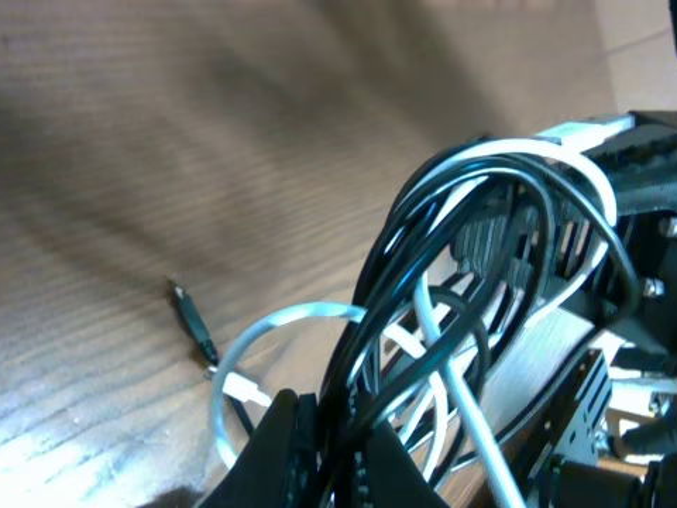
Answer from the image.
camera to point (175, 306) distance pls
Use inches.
Around 8 inches.
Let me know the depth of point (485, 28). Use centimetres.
Close to 45 centimetres.
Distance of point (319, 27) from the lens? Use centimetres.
It's roughly 29 centimetres from the lens.
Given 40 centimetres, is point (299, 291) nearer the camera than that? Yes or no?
yes
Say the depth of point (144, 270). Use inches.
The camera is 8 inches from point (144, 270).
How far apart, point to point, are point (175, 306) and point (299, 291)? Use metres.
Around 0.07 metres.
